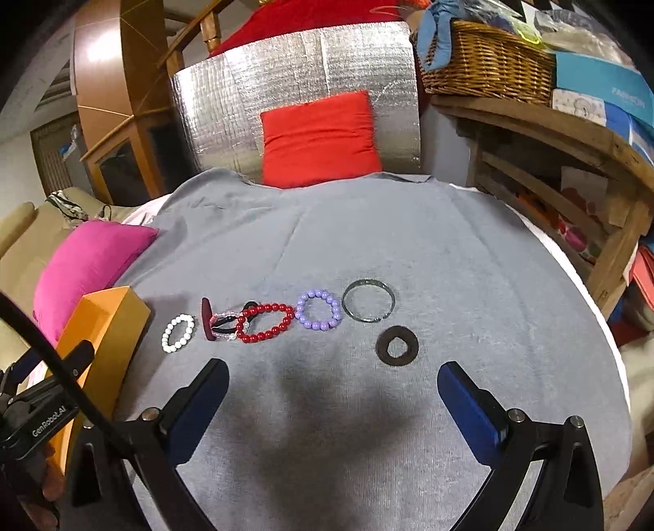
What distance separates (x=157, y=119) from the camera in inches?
27.39

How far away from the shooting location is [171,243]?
519 millimetres

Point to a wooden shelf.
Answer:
(576, 142)

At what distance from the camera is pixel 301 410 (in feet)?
0.683

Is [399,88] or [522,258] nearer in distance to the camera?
[522,258]

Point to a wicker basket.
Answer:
(487, 61)

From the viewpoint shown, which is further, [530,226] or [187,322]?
[530,226]

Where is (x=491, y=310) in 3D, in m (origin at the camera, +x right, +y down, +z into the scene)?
(0.192, 0.028, 0.257)

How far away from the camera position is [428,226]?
1.334 ft

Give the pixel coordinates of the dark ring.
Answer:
(397, 345)

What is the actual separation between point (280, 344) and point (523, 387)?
26.3cm

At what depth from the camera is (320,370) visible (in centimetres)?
23.8

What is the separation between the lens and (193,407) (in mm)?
73

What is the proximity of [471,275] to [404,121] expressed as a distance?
77.6 cm

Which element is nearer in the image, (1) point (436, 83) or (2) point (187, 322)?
(2) point (187, 322)

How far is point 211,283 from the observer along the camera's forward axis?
377 millimetres

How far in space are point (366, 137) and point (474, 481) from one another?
2.916 feet

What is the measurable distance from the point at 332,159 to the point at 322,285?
0.571m

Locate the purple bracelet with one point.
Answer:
(318, 309)

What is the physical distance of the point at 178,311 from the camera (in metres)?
0.344

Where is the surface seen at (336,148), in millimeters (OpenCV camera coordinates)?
(18, -453, 729)
